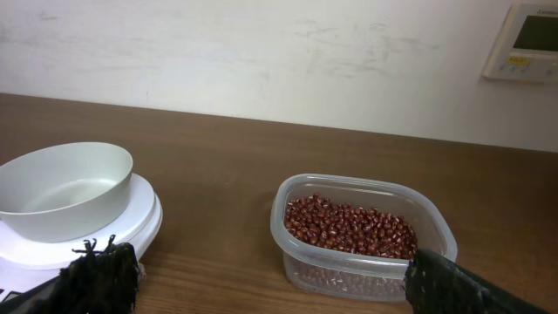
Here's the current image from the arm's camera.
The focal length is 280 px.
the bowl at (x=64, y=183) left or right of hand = left
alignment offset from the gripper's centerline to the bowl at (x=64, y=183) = left: 23.6 centimetres, down: 8.5 centimetres
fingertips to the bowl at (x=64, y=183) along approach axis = 19.7 centimetres
